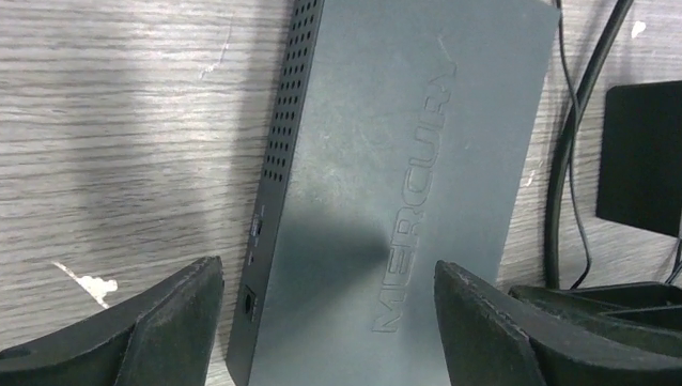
Q1. What's the range from the camera to point x=528, y=52? Round it.
A1. around 7 inches

Q2. Pick the farther one: point x=115, y=142 or point x=505, y=185.
A2. point x=505, y=185

Q3. Length of the straight line joining point x=277, y=65 and point x=401, y=156? Round it.
A3. around 2 inches

Q4. How far does the camera sit from point x=401, y=156? Round it.
A4. around 6 inches

Q5. Estimate the camera's range to point x=277, y=65. Round it.
A5. around 6 inches

